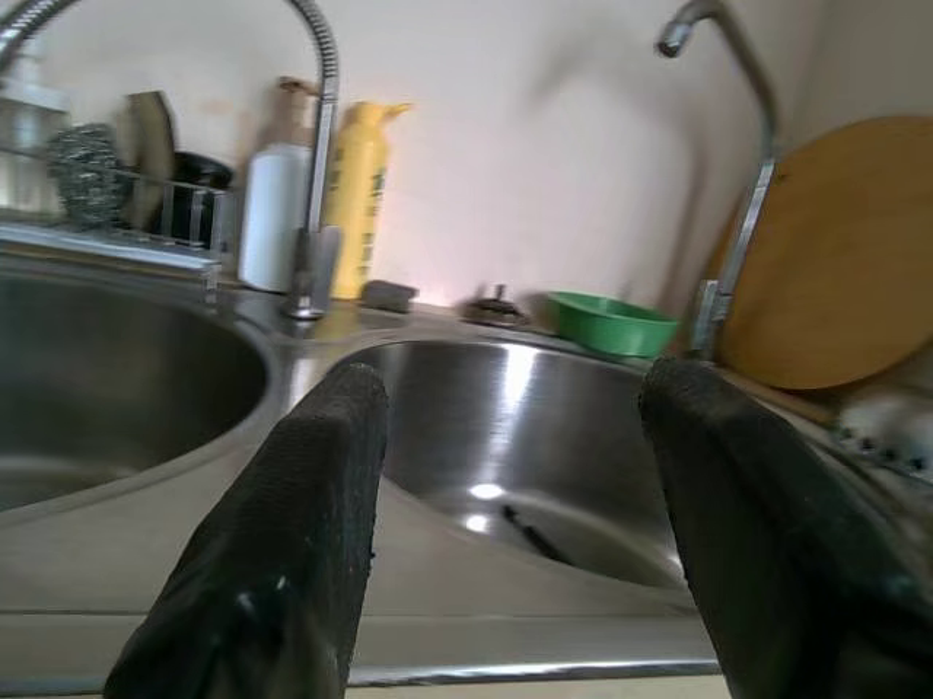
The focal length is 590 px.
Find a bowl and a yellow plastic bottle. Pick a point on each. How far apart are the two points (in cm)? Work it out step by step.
Bowl: pixel (610, 326), depth ≈ 58.1 cm
Yellow plastic bottle: pixel (360, 153), depth ≈ 55.1 cm
Gap in the image plane ≈ 28.9 cm
Depth gap = 58.1 - 55.1 = 3.0 cm
Straight-line distance = √(gap in the image plane² + depth gap²) = √(28.9² + 3.0²) = 29.1 cm
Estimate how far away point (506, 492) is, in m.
0.581
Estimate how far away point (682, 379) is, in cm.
9.2
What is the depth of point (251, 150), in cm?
56.7
